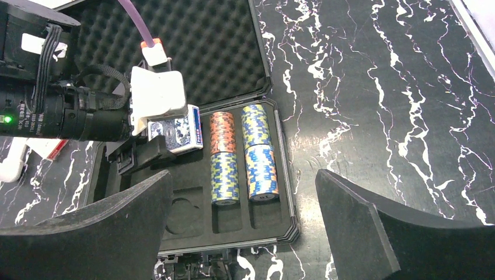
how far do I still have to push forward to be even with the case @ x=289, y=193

Approximately 7.5 centimetres.

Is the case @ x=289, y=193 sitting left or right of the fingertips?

Right, as far as I can tell.

